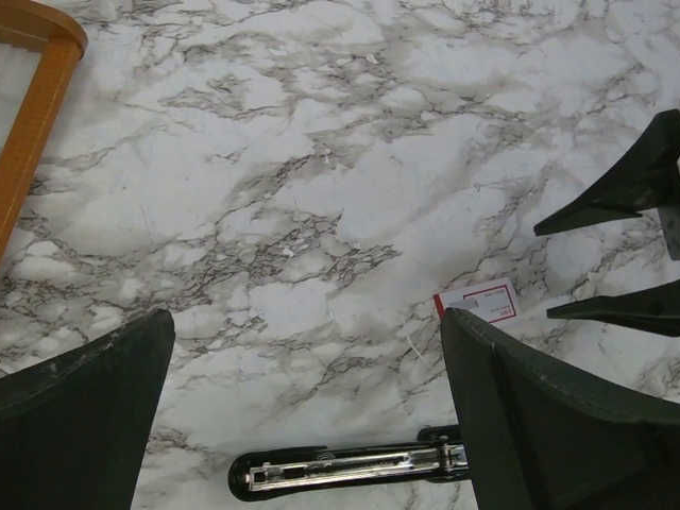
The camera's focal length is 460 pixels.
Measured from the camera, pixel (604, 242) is 439 millimetres away.
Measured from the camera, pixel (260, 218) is 347 millimetres away.
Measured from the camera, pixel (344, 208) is 370 millimetres away.
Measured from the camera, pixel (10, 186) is 281 millimetres away.
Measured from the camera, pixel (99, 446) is 97 millimetres away.
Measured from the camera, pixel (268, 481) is 271 millimetres away.
